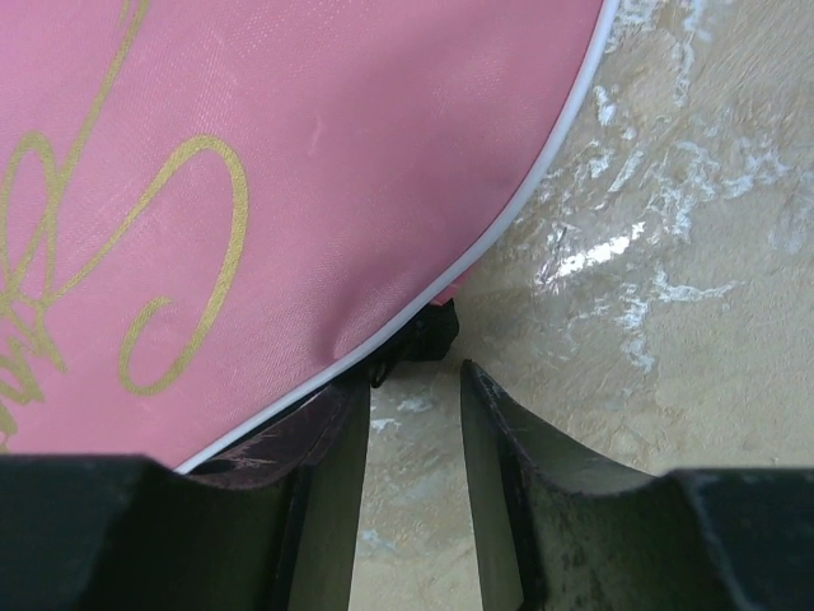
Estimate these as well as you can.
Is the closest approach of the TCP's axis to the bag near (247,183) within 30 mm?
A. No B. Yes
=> A. No
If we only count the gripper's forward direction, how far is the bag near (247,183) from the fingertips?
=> 24 mm.
